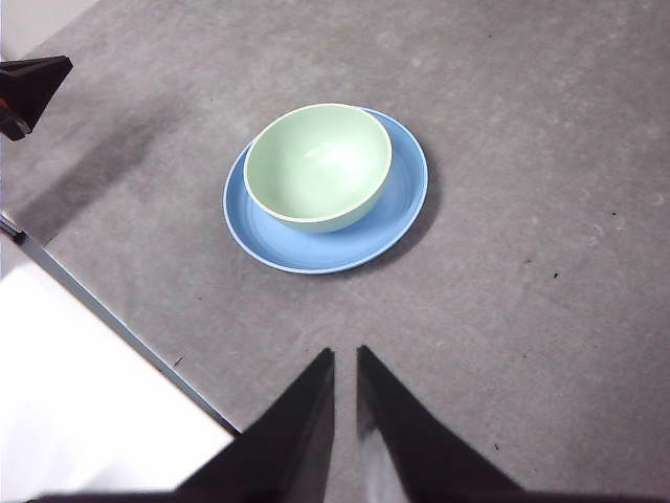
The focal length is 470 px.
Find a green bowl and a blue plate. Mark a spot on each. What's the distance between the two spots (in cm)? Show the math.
Green bowl: at (317, 167), depth: about 47.4 cm
Blue plate: at (291, 250), depth: about 43.6 cm
Offset across the image: about 8.7 cm
Depth offset = 47.4 - 43.6 = 3.8 cm
Total distance = sqrt(offset across the image^2 + depth offset^2) = sqrt(8.7^2 + 3.8^2) = 9.5 cm
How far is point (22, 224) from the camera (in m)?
0.520
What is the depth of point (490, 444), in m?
0.339
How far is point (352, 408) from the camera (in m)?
0.366
